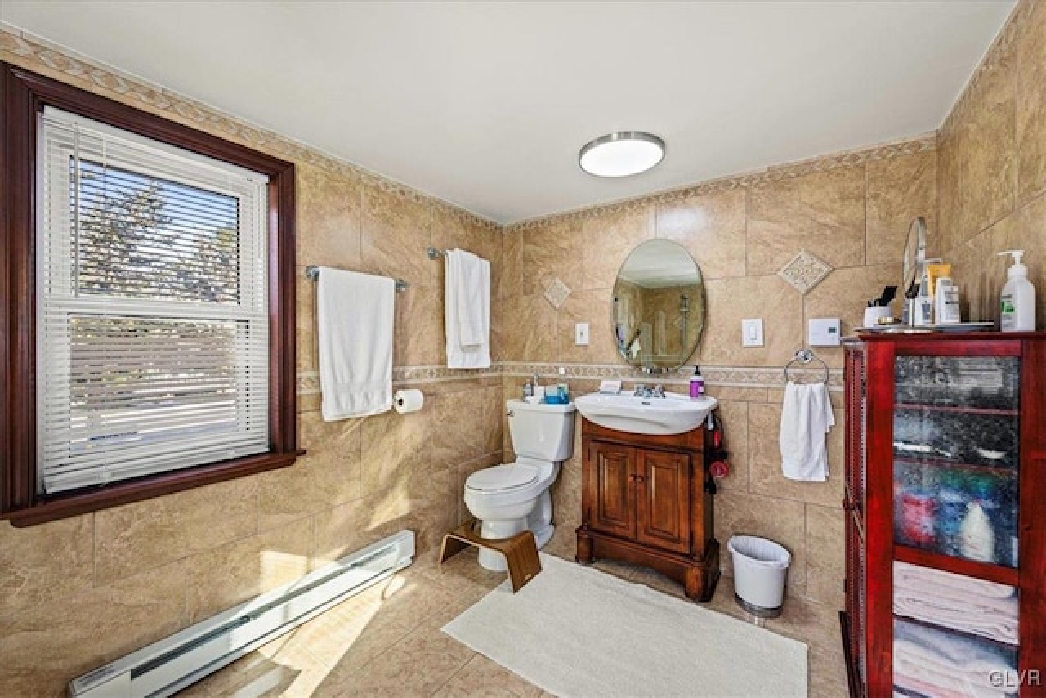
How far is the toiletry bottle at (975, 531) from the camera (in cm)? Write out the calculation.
Edges: (978, 502), (975, 561)
Physical span ≈ 14.6 cm
Apparent span = sqrt((978 - 975)^2 + (561 - 502)^2) = 59 px
Focal length ≈ 410 px
Depth = focal length * physical span / apparent span = 410 * 14.6 / 59 = 101.5 cm
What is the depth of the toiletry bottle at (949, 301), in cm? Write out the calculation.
Edges: (946, 276), (947, 324)
Physical span ≈ 13.1 cm
Apparent span = sqrt((947 - 946)^2 + (324 - 276)^2) = 48 px
Depth = focal length * physical span / apparent span = 410 * 13.1 / 48 = 111.9 cm
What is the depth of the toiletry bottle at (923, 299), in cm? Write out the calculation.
Edges: (925, 266), (920, 326)
Physical span ≈ 17.3 cm
Apparent span = sqrt((925 - 920)^2 + (326 - 266)^2) = 60 px
Depth = focal length * physical span / apparent span = 410 * 17.3 / 60 = 118.2 cm
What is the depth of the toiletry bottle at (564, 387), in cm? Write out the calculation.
Edges: (562, 366), (564, 404)
Physical span ≈ 24.9 cm
Apparent span = sqrt((564 - 562)^2 + (404 - 366)^2) = 38 px
Depth = focal length * physical span / apparent span = 410 * 24.9 / 38 = 268.7 cm
